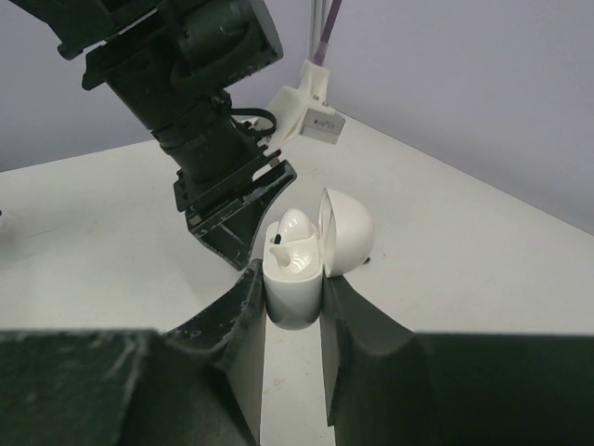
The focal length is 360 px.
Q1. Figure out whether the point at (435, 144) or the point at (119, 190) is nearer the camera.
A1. point at (119, 190)

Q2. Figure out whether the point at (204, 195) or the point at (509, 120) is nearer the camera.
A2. point at (204, 195)

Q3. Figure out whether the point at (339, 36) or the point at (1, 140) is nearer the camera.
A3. point at (1, 140)

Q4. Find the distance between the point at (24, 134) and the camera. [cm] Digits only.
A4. 63.7

